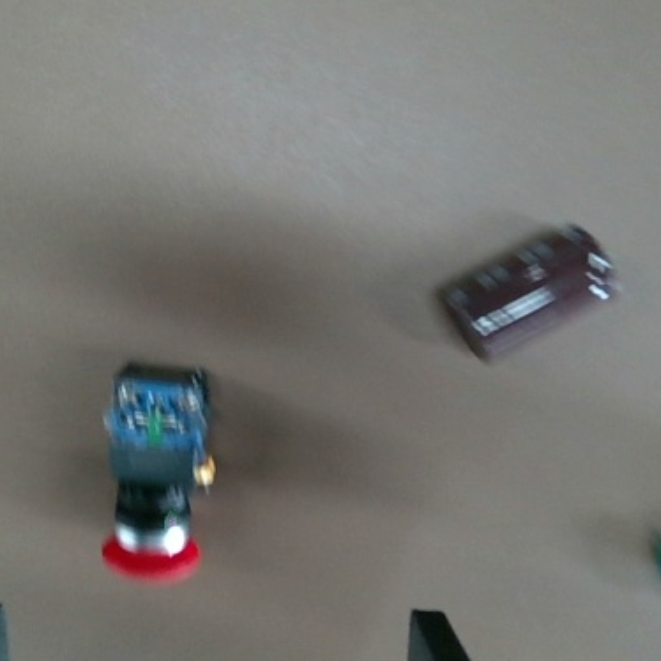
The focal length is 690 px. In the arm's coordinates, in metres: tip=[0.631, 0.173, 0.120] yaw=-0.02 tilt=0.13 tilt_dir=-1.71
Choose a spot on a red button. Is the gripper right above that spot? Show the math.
Red button: pixel (156, 479)
Spot straight below the gripper: (233, 451)
Offset right in the image ≈ -0.027 m
Offset up in the image ≈ -0.002 m
Image right, in the arm's axes = (cos(yaw), sin(yaw)) = (cos(-0.02), sin(-0.02)) = (1.000, -0.020)
Image up, in the arm's axes = (-sin(yaw), cos(yaw)) = (0.020, 1.000)
Move = offset right · image right + offset up · image up = -0.027 · (1.000, -0.020) + (-0.002) · (0.020, 1.000) = (-0.027, -0.001) m
Target = tip + move = (0.631, 0.173) + (-0.027, -0.001) = (0.604, 0.172) m
Length of the move = √((-0.027)² + (-0.001)²) = 0.027 m
Lined up (within 0.02 m)? 0.027 ≥ 0.02, so no
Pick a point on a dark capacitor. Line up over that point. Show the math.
Dark capacitor: pixel (531, 292)
Spot straight below the gripper: (233, 451)
Offset right in the image ≈ 0.107 m
Offset up in the image ≈ 0.067 m
Image right, in the arm's axes = (cos(yaw), sin(yaw)) = (cos(-0.02), sin(-0.02)) = (1.000, -0.020)
Image up, in the arm's axes = (-sin(yaw), cos(yaw)) = (0.020, 1.000)
Move = offset right · image right + offset up · image up = 0.107 · (1.000, -0.020) + 0.067 · (0.020, 1.000) = (0.108, 0.065) m
Target = tip + move = (0.631, 0.173) + (0.108, 0.065) = (0.739, 0.238) m
Length of the move = √(0.108² + 0.065²) = 0.126 m
Already lined up (within 0.02 m)? 0.126 ≥ 0.02, so no
